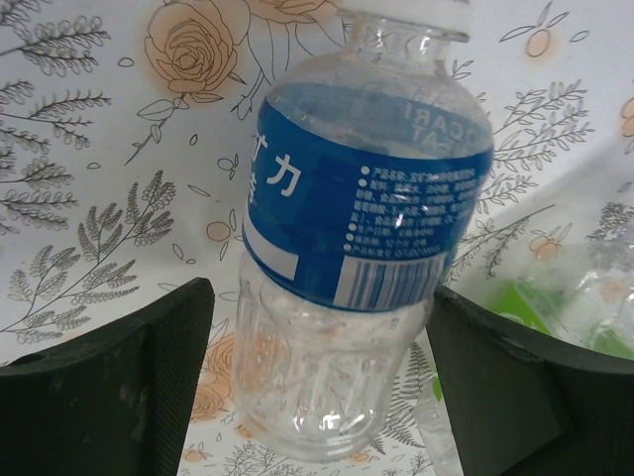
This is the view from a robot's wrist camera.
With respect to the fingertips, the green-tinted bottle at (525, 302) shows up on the right side of the frame.
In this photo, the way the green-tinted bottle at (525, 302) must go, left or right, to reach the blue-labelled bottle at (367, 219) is left.
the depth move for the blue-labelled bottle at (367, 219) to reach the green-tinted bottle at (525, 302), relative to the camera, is farther
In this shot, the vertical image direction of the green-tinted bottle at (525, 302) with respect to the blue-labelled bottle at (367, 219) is down.
